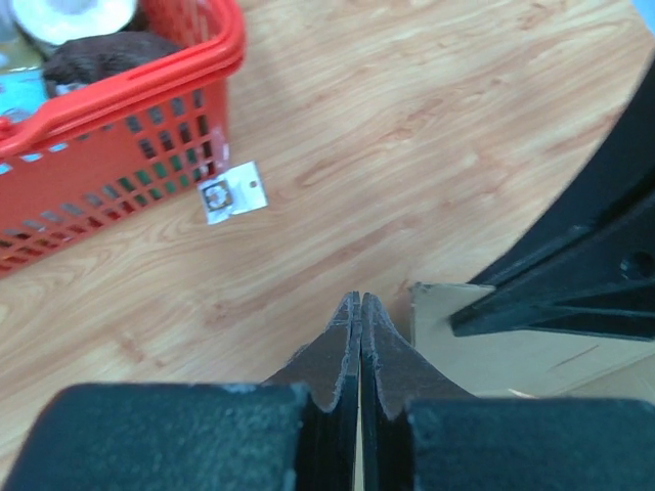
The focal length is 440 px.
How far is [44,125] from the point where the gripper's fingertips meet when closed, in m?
0.20

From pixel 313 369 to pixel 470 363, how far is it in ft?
0.47

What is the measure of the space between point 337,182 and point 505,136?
220mm

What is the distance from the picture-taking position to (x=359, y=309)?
0.13 metres

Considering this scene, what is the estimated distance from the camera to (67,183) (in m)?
0.34

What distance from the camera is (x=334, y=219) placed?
49.2 centimetres

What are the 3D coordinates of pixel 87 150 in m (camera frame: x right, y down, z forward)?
(-0.159, -0.063, 0.307)

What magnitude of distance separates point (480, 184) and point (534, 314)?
1.275 ft

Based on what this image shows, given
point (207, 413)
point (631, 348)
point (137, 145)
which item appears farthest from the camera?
point (137, 145)

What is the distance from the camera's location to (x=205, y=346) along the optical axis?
45.4cm

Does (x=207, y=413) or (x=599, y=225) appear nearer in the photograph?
(x=207, y=413)

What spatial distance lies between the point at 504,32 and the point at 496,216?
0.839 feet

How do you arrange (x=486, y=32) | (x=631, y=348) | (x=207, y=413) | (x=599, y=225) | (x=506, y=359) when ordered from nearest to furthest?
(x=207, y=413) → (x=599, y=225) → (x=506, y=359) → (x=631, y=348) → (x=486, y=32)

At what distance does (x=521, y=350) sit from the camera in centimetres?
20.6

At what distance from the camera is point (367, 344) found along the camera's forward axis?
0.10 m

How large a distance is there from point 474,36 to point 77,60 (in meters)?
0.45

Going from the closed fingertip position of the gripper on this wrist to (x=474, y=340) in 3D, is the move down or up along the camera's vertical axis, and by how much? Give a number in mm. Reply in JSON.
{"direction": "down", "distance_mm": 22}

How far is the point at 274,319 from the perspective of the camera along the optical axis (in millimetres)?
464

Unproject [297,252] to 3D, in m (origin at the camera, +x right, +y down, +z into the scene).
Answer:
(-0.031, 0.007, 0.481)

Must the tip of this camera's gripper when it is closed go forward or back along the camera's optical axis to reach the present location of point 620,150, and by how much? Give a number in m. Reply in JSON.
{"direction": "back", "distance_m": 0.033}

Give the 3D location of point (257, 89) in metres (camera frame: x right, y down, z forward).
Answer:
(-0.079, -0.180, 0.519)

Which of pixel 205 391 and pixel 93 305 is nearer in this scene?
pixel 205 391

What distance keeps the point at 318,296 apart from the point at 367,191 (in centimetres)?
13.1

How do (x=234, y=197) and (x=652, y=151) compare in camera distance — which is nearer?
(x=652, y=151)

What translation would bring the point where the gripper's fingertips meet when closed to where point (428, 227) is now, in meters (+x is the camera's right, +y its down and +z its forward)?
(0.104, -0.039, 0.349)

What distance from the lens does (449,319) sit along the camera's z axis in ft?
0.56

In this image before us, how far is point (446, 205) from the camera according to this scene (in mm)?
506
